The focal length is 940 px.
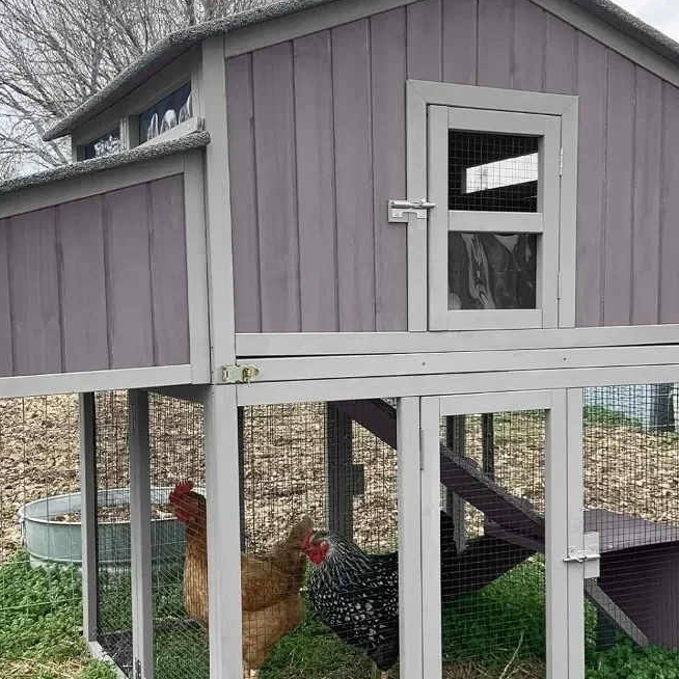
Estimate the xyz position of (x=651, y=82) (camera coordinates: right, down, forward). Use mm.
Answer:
(1194, -982, 3590)

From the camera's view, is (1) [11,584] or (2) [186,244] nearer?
(2) [186,244]

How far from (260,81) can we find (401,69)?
19.8 inches

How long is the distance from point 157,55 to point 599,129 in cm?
162

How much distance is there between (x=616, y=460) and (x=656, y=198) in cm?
178

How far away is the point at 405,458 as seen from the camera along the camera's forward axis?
3.29 meters

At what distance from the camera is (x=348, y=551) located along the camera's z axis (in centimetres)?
401

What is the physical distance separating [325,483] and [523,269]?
2194 millimetres

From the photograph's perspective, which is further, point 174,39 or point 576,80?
point 576,80

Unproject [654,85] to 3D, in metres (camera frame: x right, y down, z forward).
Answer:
(1.21, -0.97, 3.59)

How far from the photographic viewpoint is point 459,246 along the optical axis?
336cm

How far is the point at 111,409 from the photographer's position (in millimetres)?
4532

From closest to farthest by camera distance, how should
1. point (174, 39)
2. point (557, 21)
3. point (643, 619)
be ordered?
point (174, 39), point (557, 21), point (643, 619)

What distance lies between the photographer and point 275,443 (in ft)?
15.2

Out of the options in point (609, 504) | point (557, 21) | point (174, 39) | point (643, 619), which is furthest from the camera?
point (609, 504)

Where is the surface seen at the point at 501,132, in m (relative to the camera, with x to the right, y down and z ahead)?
(0.58, -0.73, 3.34)

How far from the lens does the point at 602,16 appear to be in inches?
136

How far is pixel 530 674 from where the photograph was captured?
13.3 feet

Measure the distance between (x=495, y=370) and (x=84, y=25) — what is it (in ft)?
25.5

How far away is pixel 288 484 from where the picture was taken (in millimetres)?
5897

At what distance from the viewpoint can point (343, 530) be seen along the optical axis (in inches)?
198

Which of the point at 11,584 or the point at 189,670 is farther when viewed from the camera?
the point at 11,584

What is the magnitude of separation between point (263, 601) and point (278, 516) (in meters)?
2.42
